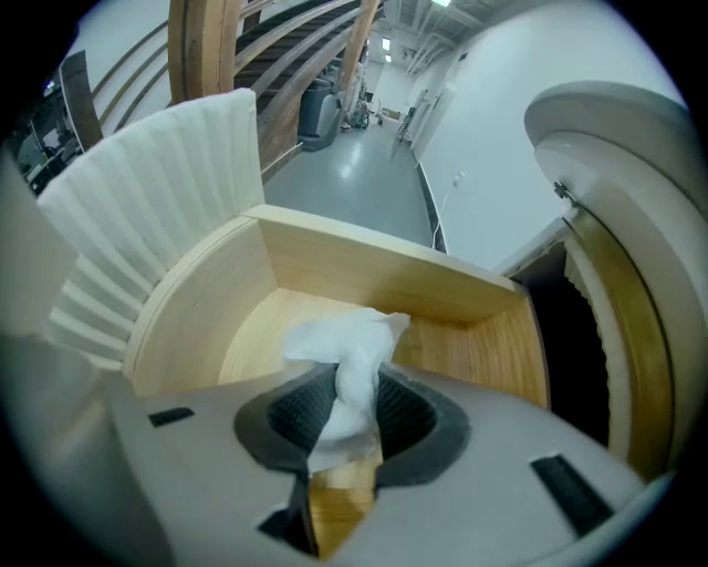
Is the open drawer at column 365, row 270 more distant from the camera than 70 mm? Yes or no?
Yes.

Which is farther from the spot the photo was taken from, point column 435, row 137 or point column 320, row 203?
point column 435, row 137

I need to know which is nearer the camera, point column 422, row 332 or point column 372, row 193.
point column 422, row 332

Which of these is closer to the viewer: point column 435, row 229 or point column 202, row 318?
point column 202, row 318

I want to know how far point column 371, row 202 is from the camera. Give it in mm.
1211

